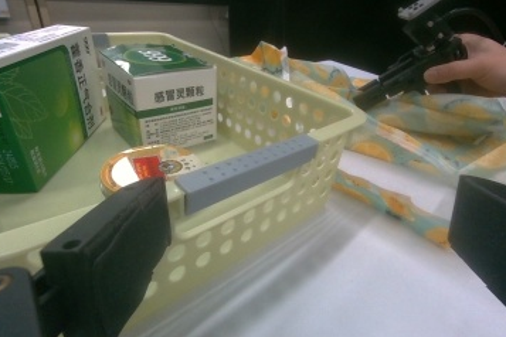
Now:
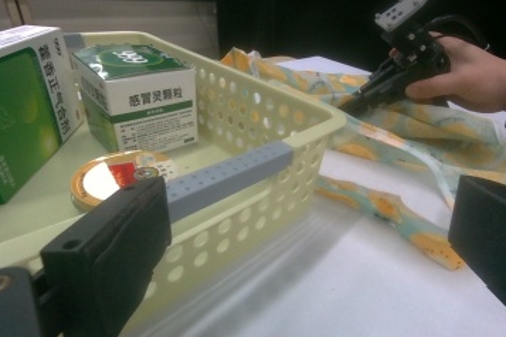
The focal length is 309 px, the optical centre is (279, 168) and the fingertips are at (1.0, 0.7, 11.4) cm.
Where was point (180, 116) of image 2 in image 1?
[201, 114]
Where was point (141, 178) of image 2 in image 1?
[165, 171]
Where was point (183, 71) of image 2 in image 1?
[205, 70]
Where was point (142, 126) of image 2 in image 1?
[165, 122]
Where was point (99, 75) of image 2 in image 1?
[127, 72]
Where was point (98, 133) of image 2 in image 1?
[121, 129]
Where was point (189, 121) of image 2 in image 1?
[209, 118]
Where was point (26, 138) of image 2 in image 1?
[57, 130]
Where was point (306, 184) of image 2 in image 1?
[325, 180]
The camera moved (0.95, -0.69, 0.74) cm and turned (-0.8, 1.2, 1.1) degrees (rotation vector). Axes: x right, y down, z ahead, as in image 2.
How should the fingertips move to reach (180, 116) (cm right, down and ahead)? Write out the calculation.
In image 1: (201, 114)
Lens distortion: small
Without the rotation = (201, 114) rotated by (0.8, -1.2, -1.1) degrees = (193, 111)
Shift in x = 193 − 180 = 13 px
Pixels from centre = 193 − 279 = -86 px
Depth = (focal length × move right − pixels from centre × move ahead) / shift = (309 × 0.95 − (-86) × 0.74) / 13 = (293.55 − (-63.64)) / 13 = 357.19 / 13 = 27.5 cm
Right of the camera = (x − centre x) × depth / focal length = (180 − 279) × 27.5 / 309 = -8.8 cm
Down from the camera = (y − centre y) × depth / focal length = (116 − 168) × 27.5 / 309 = -4.6 cm
From the fingertips = (right, down, depth) − fingertips = (-8.8, -4.6, 27.5) − (1.0, 0.7, 11.4) = (-9.8, -5.3, 16.1) cm
Would closing now pinch that exact spot? no
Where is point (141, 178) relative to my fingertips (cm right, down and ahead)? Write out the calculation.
In image 1: (165, 171)
Lens distortion: small
Without the rotation = (165, 171) rotated by (0.8, -1.2, -1.1) degrees = (158, 169)
Shift in x = 158 − 141 = 17 px
Pixels from centre = 158 − 279 = -121 px
Depth = (focal length × move right − pixels from centre × move ahead) / shift = (309 × 0.95 − (-121) × 0.74) / 17 = (293.55 − (-89.54)) / 17 = 383.09 / 17 = 22.5 cm
Right of the camera = (x − centre x) × depth / focal length = (141 − 279) × 22.5 / 309 = -10.0 cm
Down from the camera = (y − centre y) × depth / focal length = (178 − 168) × 22.5 / 309 = 0.7 cm
From the fingertips = (right, down, depth) − fingertips = (-10.0, 0.7, 22.5) − (1.0, 0.7, 11.4) = (-11.0, 0.0, 11.1) cm
Would closing now pinch that exact spot? no
